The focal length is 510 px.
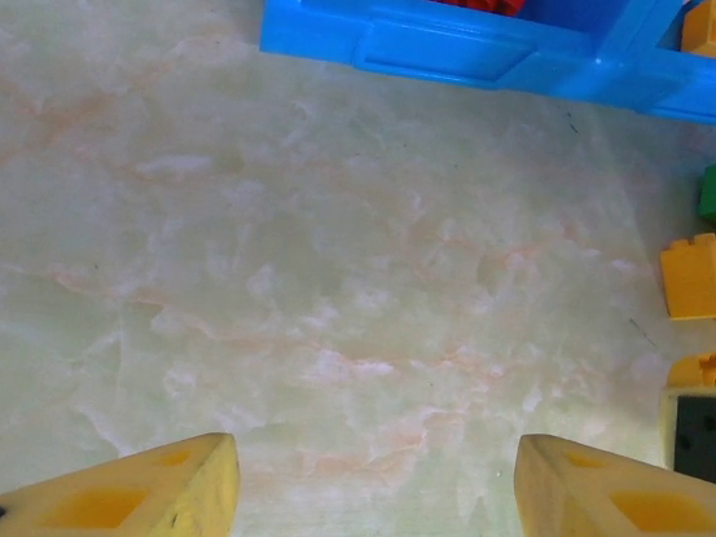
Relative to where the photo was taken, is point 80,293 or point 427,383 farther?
point 427,383

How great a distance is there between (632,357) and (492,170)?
0.13 m

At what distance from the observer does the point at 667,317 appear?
0.910 feet

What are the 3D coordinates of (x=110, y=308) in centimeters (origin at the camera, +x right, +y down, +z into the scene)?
(-9.9, 1.6, 20.5)

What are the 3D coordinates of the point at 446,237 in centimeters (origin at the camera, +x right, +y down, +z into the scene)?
(4.3, -1.5, 24.8)

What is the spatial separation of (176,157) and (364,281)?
98mm

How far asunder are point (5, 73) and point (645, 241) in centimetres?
32.0

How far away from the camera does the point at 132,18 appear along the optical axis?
0.22 m

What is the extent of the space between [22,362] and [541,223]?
0.794 ft

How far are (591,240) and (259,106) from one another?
18.5 centimetres

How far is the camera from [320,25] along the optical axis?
19.6 cm

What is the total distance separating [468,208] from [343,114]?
0.08 metres

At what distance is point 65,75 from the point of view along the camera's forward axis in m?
0.21

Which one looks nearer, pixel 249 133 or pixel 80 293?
pixel 80 293

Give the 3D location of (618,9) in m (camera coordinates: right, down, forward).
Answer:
(0.107, -0.106, 0.204)

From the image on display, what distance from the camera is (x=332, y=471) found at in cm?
21.8

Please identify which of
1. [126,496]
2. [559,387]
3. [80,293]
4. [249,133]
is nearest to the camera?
[126,496]

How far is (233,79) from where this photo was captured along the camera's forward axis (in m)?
0.23

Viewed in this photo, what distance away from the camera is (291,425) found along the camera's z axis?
8.53 inches

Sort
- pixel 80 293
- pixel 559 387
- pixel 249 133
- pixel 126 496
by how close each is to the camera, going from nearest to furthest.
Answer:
pixel 126 496
pixel 80 293
pixel 249 133
pixel 559 387

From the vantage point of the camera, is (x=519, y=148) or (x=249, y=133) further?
(x=519, y=148)

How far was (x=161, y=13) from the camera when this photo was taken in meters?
0.23

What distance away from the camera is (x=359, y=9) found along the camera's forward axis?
0.623 ft
